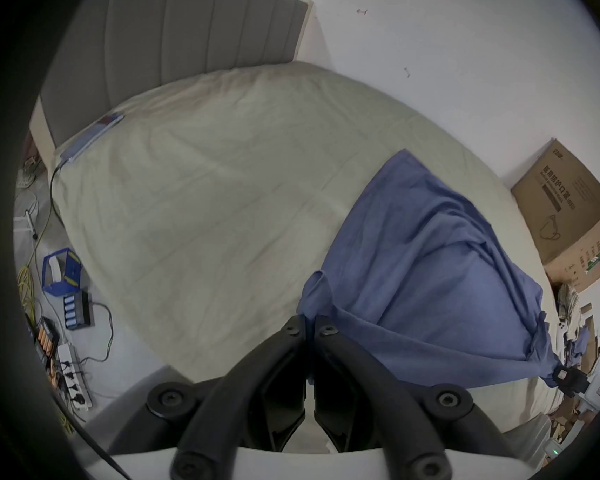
(1) Give me the range from the camera to the spot at pixel (188, 283).
a. 0.510 metres
b. 0.274 metres
c. 0.147 metres
d. 0.951 metres
Solution: c.
(2) Depth of the spot at pixel (169, 102) from the viewer?
a. 0.431 metres
b. 0.202 metres
c. 0.295 metres
Solution: c.
(3) What's the as-the-crow-flies distance from the spot at pixel (186, 380) to the spot at pixel (391, 249)?
a. 0.159 metres
b. 0.235 metres
Solution: b.
(4) Along the viewing direction, how far away is the spot at pixel (367, 125)?
a. 0.206 metres
b. 0.406 metres
c. 0.801 metres
Solution: b.
